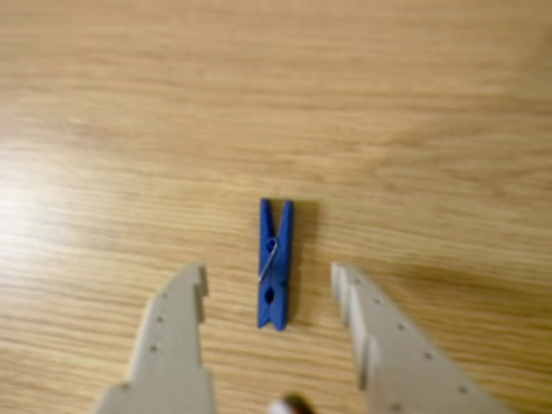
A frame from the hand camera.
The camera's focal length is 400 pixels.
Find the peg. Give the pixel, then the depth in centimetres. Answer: (x=274, y=263), 15.7 cm
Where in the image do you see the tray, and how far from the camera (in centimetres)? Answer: I can't spot any tray.
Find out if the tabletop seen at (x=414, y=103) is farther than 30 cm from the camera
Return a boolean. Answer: false
